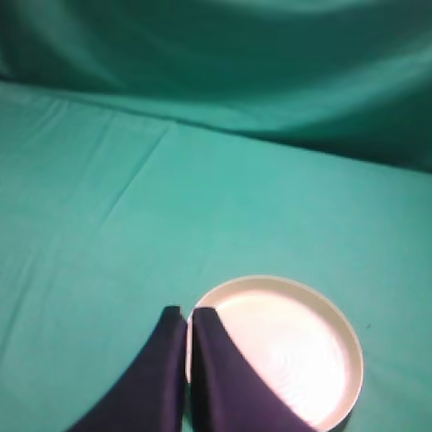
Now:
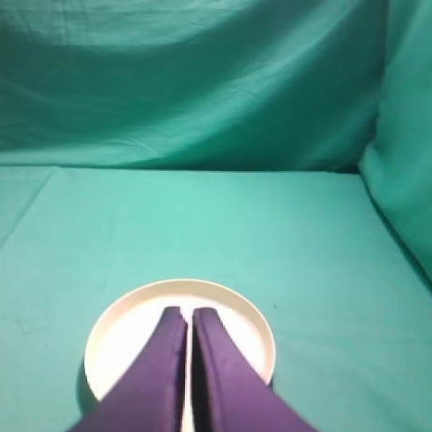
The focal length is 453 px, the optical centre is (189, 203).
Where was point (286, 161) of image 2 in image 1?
[413, 158]
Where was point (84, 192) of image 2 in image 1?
[196, 156]
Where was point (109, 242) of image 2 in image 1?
[214, 218]
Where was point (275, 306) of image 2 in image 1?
[371, 328]
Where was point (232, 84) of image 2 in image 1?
[374, 68]
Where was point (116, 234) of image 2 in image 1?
[221, 210]
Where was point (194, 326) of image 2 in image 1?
on the gripper
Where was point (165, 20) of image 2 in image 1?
out of view
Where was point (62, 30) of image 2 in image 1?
out of view
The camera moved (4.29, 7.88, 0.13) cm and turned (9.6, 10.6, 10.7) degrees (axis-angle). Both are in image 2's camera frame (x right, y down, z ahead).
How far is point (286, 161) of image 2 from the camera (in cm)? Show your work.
Same point in image 1: (413, 158)
Lens distortion: small
Without the rotation = (413, 158) rotated by (-9.6, -10.6, -10.7) degrees = (311, 204)
Disparity in y = 204 − 161 = 43 px
Pixels from centre = 204 − 203 = 1 px
Depth = (focal length × move down − pixels from centre × move ahead) ÷ disparity = (453 × 7.88 − 1 × 0.13) ÷ 43 = (3569.64 − 0.13) ÷ 43 = 3569.51 ÷ 43 = 83.0 cm
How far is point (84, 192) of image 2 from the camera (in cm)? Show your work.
Same point in image 1: (196, 156)
Lens distortion: small
Without the rotation = (196, 156) rotated by (-9.6, -10.6, -10.7) degrees = (110, 239)
Disparity in y = 239 − 192 = 47 px
Pixels from centre = 239 − 203 = 36 px
Depth = (focal length × move down − pixels from centre × move ahead) ÷ disparity = (453 × 7.88 − 36 × 0.13) ÷ 47 = (3569.64 − 4.68) ÷ 47 = 3564.96 ÷ 47 = 75.9 cm
